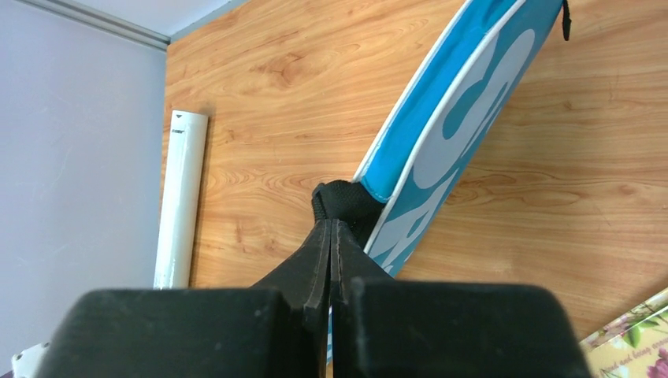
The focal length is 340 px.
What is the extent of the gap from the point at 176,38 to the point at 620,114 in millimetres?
861

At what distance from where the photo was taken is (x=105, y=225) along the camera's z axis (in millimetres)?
762

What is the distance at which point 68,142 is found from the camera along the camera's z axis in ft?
2.329

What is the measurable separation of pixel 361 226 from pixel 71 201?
80.5 centimetres

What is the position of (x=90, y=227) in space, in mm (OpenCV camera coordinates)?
(-533, 91, 742)

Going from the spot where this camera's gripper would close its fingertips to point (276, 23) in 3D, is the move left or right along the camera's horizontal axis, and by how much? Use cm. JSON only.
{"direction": "left", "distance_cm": 8.2}

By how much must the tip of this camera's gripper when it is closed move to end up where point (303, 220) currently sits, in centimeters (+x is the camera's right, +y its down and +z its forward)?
(-3.3, 3.0, 34.3)

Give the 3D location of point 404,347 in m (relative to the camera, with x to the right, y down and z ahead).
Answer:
(0.007, 0.014, 0.030)

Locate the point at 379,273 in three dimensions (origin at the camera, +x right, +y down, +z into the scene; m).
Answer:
(0.012, 0.022, 0.085)

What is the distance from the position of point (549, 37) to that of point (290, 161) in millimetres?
352

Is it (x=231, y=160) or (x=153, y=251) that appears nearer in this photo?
(x=231, y=160)

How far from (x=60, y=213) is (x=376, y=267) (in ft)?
2.766

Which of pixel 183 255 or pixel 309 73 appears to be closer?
pixel 309 73

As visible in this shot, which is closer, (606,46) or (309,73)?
(606,46)

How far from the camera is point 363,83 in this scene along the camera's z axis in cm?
43.7

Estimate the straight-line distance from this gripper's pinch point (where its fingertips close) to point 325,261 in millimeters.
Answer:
55

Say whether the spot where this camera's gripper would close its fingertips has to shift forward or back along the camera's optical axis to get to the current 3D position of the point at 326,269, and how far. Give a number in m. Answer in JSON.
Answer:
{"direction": "back", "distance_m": 0.060}

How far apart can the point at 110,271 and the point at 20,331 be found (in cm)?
17.6

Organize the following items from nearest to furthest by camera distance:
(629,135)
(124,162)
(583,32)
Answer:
(629,135)
(583,32)
(124,162)

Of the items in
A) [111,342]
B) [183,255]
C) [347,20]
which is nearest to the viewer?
[111,342]

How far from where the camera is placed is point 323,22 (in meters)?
0.486

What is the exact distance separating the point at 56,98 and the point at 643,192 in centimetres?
93.8

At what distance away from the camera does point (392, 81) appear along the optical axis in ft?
1.344

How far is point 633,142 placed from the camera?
0.267 meters

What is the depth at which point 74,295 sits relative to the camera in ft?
2.369

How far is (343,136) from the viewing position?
0.455 meters

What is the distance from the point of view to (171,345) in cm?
3.1
